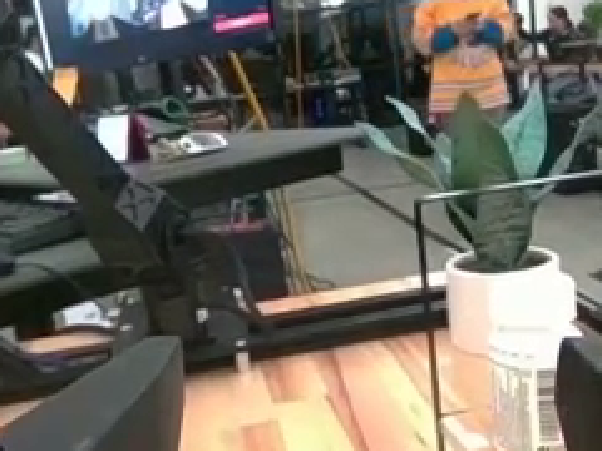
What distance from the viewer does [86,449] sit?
72 mm

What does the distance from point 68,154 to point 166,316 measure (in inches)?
7.14

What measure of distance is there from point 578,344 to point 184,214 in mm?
640

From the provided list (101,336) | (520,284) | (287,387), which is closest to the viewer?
(520,284)

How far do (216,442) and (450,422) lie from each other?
0.193 m

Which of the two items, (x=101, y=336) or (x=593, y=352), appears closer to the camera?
(x=593, y=352)

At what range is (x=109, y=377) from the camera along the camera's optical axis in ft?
0.292

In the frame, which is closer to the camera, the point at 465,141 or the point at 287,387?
the point at 465,141

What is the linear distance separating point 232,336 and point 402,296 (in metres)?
0.186

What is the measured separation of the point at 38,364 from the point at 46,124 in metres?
0.237

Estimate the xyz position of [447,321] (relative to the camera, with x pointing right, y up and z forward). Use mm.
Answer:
(140, -92, 773)

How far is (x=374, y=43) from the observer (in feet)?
15.952

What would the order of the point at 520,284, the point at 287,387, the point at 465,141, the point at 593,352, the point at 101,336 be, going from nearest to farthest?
the point at 593,352 → the point at 520,284 → the point at 465,141 → the point at 287,387 → the point at 101,336

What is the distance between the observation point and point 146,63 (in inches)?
51.51

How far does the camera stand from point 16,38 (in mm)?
582

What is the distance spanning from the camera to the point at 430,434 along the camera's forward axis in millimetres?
561

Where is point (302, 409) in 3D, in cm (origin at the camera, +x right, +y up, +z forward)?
(0.1, -14.3, 62.9)

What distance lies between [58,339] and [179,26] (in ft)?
1.875

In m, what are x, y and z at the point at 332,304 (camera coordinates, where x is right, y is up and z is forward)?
(0.032, -0.081, 0.834)

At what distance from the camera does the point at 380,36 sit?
486.4 centimetres

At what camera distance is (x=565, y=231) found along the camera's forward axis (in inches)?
154.82

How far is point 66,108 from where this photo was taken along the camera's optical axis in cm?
63.7

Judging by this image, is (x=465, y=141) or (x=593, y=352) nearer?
(x=593, y=352)
